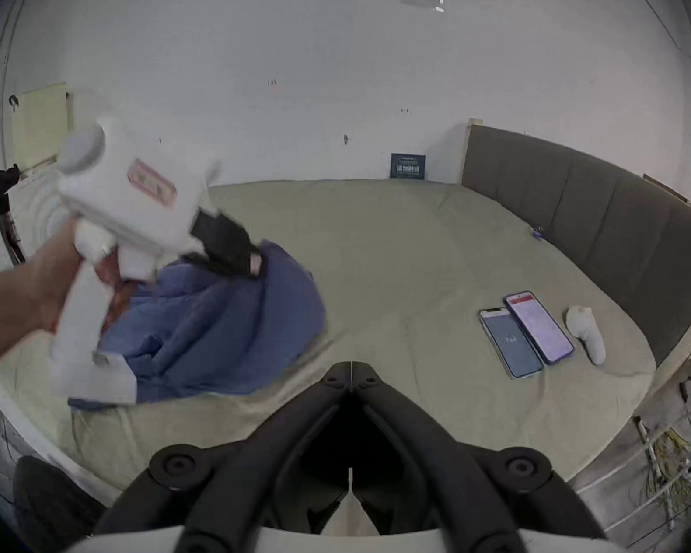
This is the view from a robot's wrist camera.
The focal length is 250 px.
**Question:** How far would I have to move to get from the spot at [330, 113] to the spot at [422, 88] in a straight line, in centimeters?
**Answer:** Around 45.1 centimeters

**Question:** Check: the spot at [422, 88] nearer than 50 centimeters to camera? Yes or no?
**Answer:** No

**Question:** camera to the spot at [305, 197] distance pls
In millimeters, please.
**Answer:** Around 851 millimeters

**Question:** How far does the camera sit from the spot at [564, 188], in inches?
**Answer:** Around 18.6 inches

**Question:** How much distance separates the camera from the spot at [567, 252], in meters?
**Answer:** Around 0.481 meters

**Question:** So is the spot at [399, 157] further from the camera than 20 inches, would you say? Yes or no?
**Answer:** Yes

